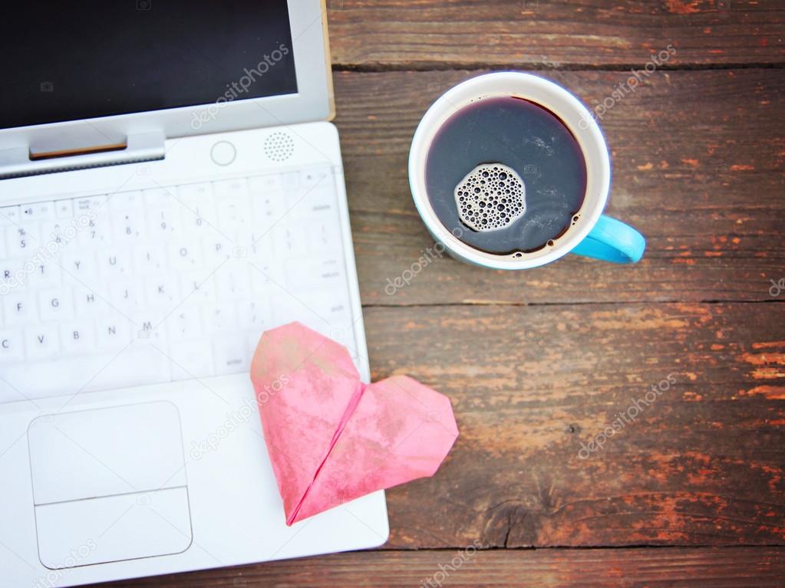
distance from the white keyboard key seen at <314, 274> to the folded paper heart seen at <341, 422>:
7.8 cm
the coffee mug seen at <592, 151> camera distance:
41.6 cm
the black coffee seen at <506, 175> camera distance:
43.8 cm
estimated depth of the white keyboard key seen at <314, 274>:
44.3 cm
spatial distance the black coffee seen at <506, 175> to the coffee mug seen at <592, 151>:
4.6 cm
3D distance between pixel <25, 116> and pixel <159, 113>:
6.3 cm
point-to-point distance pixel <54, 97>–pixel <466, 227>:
20.9 cm
